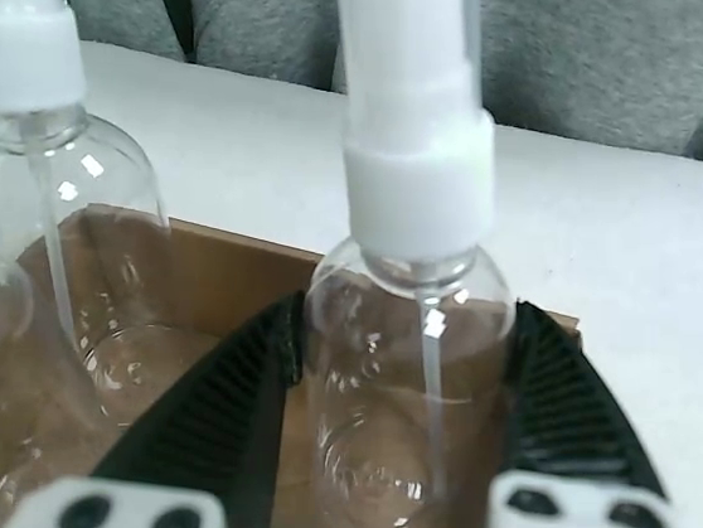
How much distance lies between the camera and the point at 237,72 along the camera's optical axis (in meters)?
0.337

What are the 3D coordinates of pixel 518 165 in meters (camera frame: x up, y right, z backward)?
(0.047, 0.079, -0.267)

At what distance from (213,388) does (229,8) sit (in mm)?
266

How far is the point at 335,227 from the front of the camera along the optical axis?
0.240 m

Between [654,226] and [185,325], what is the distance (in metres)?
0.196

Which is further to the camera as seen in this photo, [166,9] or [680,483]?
[166,9]

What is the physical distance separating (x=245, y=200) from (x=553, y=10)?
0.523 ft

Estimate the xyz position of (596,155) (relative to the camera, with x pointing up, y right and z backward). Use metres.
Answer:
(0.053, 0.120, -0.274)

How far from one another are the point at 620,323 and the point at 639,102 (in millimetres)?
114

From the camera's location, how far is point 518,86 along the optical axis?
0.918ft

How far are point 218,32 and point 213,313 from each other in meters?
0.204

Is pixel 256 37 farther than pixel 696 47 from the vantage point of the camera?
Yes

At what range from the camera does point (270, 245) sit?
16.2 centimetres

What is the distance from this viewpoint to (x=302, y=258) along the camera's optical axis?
15.9 cm

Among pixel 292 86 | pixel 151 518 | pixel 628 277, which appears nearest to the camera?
pixel 151 518

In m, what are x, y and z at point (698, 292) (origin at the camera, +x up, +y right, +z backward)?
(-0.011, 0.134, -0.217)

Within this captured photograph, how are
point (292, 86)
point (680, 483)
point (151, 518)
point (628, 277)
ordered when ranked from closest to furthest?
1. point (151, 518)
2. point (680, 483)
3. point (628, 277)
4. point (292, 86)

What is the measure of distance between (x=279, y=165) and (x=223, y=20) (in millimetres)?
109

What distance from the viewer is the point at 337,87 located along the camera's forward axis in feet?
1.041

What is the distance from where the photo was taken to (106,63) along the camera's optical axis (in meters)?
0.324

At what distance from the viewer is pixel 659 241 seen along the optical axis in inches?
9.30

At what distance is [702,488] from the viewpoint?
0.166 m

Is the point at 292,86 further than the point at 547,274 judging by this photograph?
Yes
